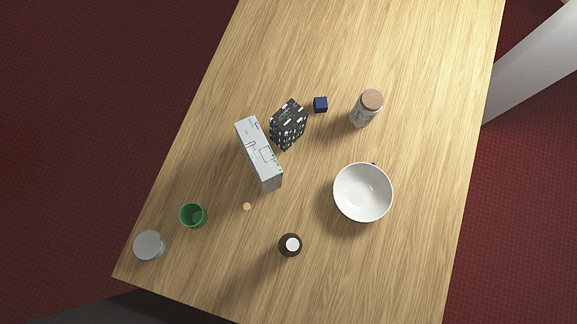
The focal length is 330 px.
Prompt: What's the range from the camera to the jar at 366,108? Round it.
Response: about 93 centimeters

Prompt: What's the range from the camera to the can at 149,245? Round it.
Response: about 91 centimeters

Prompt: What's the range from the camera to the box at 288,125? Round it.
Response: about 88 centimeters

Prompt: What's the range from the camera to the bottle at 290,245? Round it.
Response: about 74 centimeters

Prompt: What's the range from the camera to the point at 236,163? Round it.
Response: about 102 centimeters

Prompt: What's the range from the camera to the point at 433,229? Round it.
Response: about 99 centimeters

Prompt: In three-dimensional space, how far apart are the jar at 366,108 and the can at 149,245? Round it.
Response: about 72 centimeters

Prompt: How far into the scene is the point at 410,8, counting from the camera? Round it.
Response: about 120 centimeters

